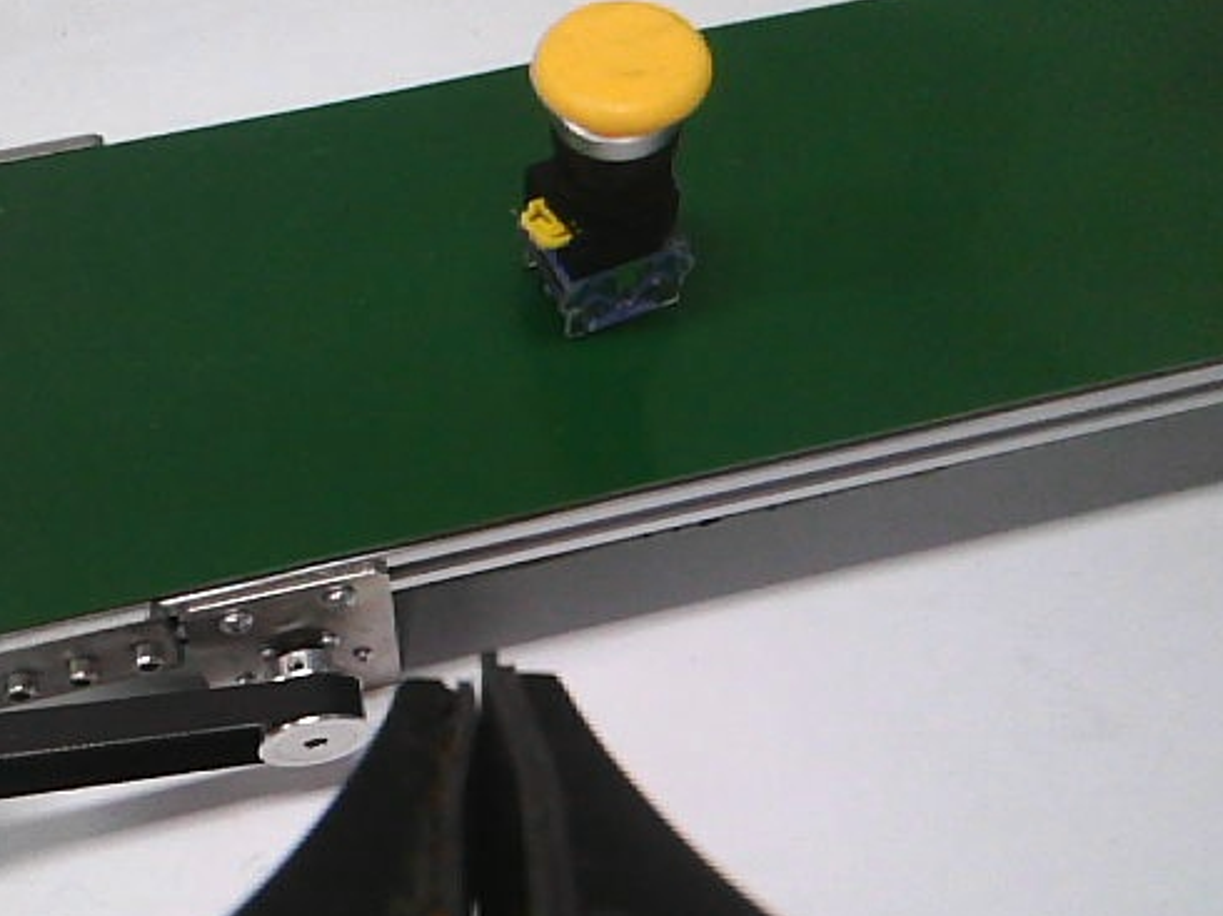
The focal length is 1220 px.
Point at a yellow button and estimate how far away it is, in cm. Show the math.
Pixel: (622, 68)
Edge pixels: (532, 68), (710, 68)
Size in the image = 710 − 532 = 178 px
Actual size ≈ 3.8 cm
Depth = focal length × actual size ÷ size in the image = 1220 × 3.8 ÷ 178 = 26.0 cm
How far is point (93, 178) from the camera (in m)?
0.352
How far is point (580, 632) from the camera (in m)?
0.349
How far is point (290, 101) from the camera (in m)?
0.467
